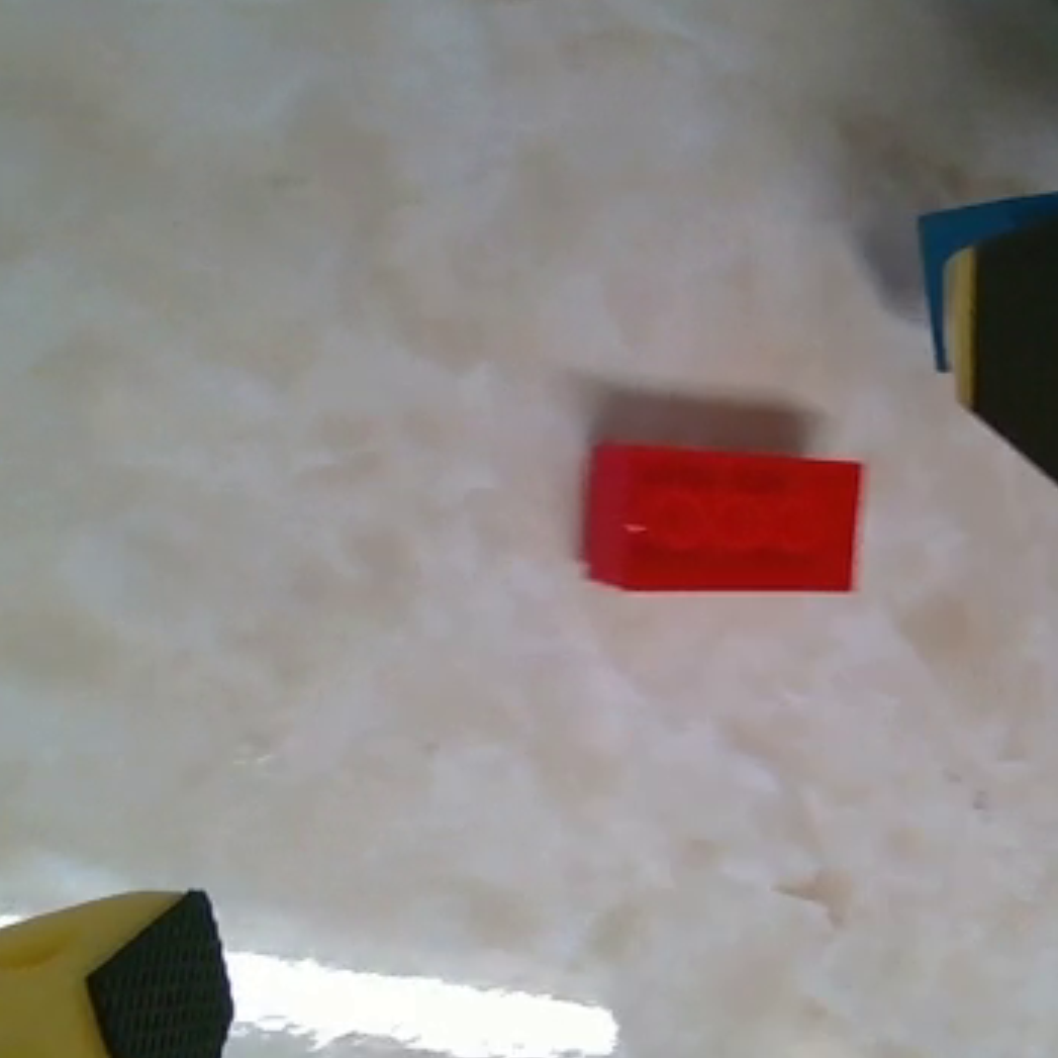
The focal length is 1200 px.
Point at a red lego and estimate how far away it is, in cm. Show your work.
Pixel: (683, 519)
Endpoints: (588, 514), (857, 532)
Apparent size = √((857 − 588)² + (532 − 514)²) = 270 px
Actual size ≈ 6.5 cm
Depth = focal length × actual size ÷ apparent size = 1200 × 6.5 ÷ 270 = 28.9 cm
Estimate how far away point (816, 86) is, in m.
0.299
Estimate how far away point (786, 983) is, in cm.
32.0
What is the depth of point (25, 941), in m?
0.081
